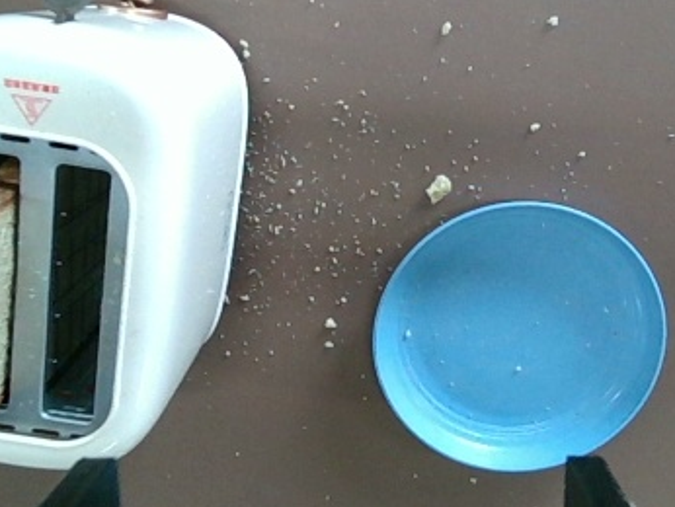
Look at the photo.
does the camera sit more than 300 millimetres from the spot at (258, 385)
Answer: yes
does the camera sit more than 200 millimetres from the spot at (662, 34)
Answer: yes
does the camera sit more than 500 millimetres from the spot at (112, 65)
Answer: no
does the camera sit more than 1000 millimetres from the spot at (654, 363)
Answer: no
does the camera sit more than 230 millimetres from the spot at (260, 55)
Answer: yes
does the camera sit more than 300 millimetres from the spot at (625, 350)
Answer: yes
